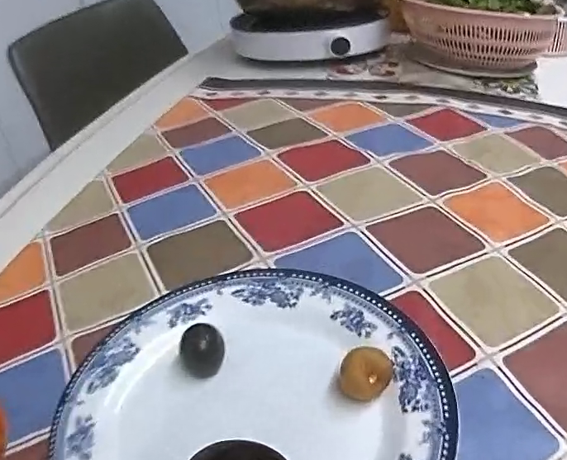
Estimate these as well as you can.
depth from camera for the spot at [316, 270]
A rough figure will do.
36 cm

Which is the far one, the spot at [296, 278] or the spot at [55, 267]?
the spot at [55, 267]

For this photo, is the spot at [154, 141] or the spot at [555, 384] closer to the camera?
the spot at [555, 384]

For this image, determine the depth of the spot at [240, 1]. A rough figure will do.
75 cm

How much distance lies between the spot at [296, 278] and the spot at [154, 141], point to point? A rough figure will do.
33 cm

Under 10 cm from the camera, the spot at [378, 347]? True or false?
false

